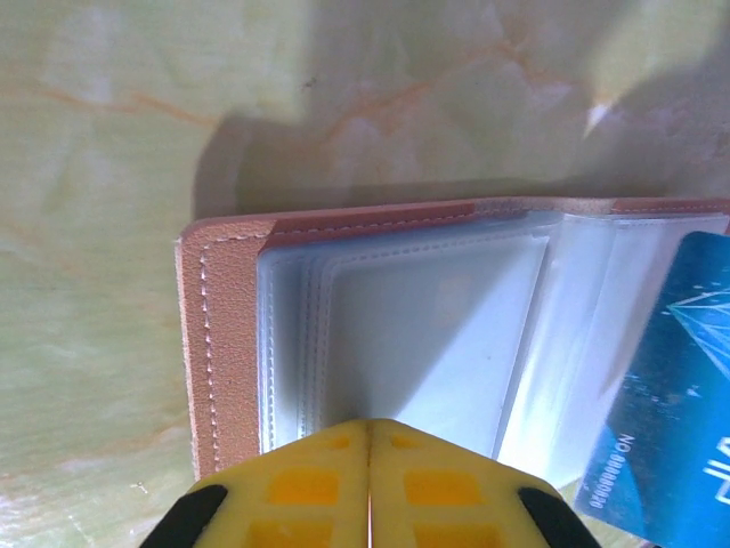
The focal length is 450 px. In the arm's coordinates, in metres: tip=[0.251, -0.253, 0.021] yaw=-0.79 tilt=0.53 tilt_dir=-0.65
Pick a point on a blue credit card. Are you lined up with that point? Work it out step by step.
Blue credit card: pixel (657, 476)
Spot straight below the gripper: (370, 413)
Error right in the picture: about 0.068 m
Error up in the picture: about -0.028 m
Picture right, in the arm's axes = (cos(yaw), sin(yaw)) = (cos(-0.79), sin(-0.79)) = (0.704, -0.710)
Picture up, in the arm's axes = (-sin(yaw), cos(yaw)) = (0.710, 0.704)
Move = error right * picture right + error up * picture up = 0.068 * (0.704, -0.710) + (-0.028) * (0.710, 0.704) = (0.028, -0.068) m
Goal = tip + move = (0.251, -0.253) + (0.028, -0.068) = (0.279, -0.321) m
Distance to move = sqrt(0.028^2 + (-0.068)^2) = 0.074 m
Lined up (within 0.02 m)? 0.074 >= 0.02, so no
